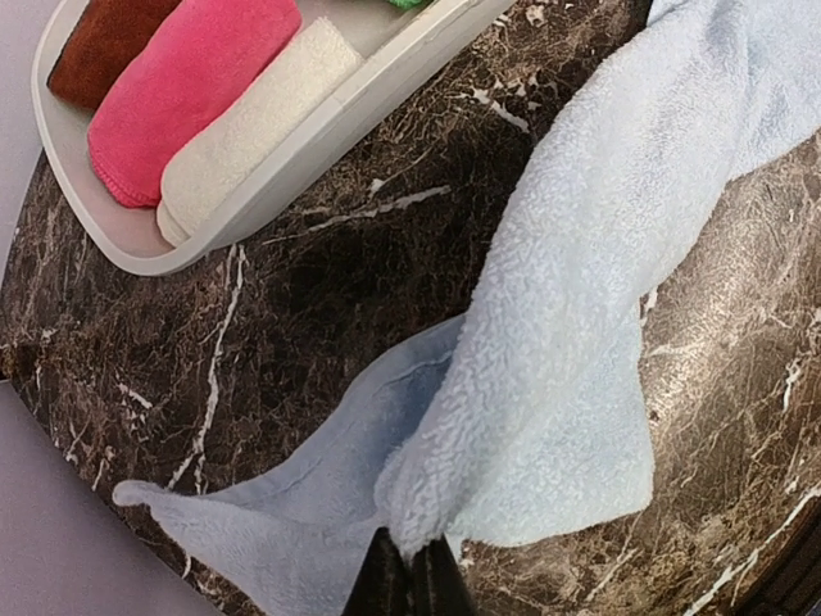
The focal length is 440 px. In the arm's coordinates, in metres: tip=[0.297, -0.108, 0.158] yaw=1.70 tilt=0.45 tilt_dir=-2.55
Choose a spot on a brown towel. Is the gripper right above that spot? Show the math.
Brown towel: pixel (116, 28)
Going straight down, the gripper lands at: (465, 403)
Offset right in the picture ≈ -0.207 m
Offset up in the picture ≈ 0.243 m
Picture right, in the arm's axes = (cos(yaw), sin(yaw)) = (cos(1.70), sin(1.70)) = (-0.129, 0.992)
Picture up, in the arm's axes = (-sin(yaw), cos(yaw)) = (-0.992, -0.129)
Move = offset right × picture right + offset up × picture up = -0.207 × (-0.129, 0.992) + 0.243 × (-0.992, -0.129) = (-0.214, -0.237) m
New position = tip + move = (0.297, -0.108) + (-0.214, -0.237) = (0.083, -0.345) m
Length of the move = √((-0.214)² + (-0.237)²) = 0.319 m
Lined up (within 0.02 m)? 0.319 ≥ 0.02, so no
